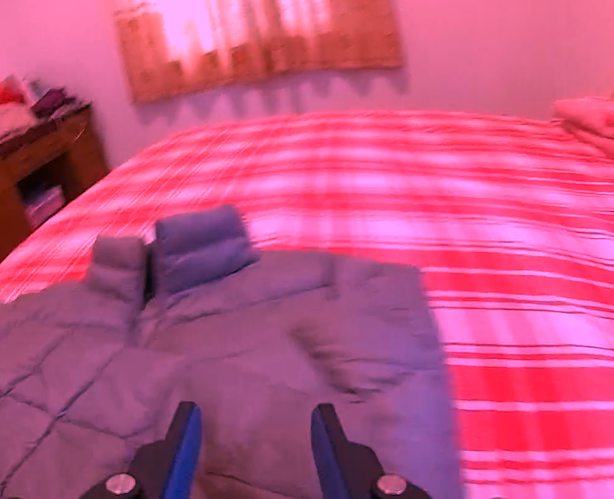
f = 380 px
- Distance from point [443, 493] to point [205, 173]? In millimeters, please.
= 747
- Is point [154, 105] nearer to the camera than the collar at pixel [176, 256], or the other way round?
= collar at pixel [176, 256]
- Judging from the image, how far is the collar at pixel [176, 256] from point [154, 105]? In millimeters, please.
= 2110
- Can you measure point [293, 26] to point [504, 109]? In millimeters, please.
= 1237
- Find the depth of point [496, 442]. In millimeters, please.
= 213
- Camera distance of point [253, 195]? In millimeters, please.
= 624
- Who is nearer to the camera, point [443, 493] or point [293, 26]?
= point [443, 493]
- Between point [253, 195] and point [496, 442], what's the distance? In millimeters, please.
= 516
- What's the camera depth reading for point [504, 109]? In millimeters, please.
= 1879
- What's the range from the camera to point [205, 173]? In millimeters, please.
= 784
